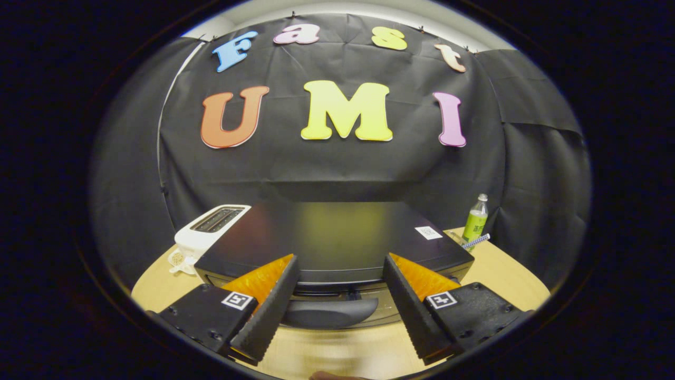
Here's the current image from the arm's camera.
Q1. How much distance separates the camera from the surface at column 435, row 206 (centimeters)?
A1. 66.1 centimeters.

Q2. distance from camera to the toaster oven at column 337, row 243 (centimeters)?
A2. 19.4 centimeters.

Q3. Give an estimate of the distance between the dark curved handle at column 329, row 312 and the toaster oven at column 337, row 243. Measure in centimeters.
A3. 10.0 centimeters.

